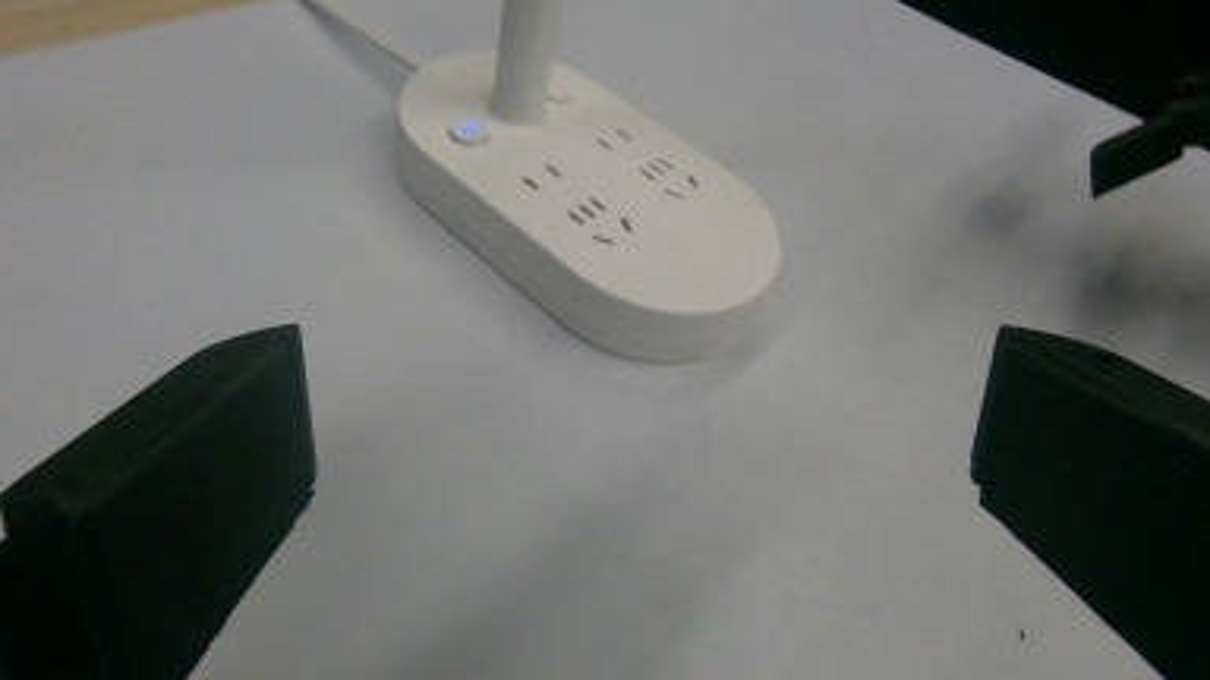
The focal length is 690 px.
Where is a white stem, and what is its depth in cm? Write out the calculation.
Position in the image: (530, 20)
Opposite edges: (503, 19), (556, 25)
Size in pixels = √((556 − 503)² + (25 − 19)²) = 53 px
Physical size ≈ 2.0 cm
Depth = focal length × physical size ÷ size in pixels = 690 × 2.0 ÷ 53 = 26.0 cm
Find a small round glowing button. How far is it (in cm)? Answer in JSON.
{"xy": [467, 130], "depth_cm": 27.5}
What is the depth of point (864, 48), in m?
0.461
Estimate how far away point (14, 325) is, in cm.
22.2
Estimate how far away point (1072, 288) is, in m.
0.336
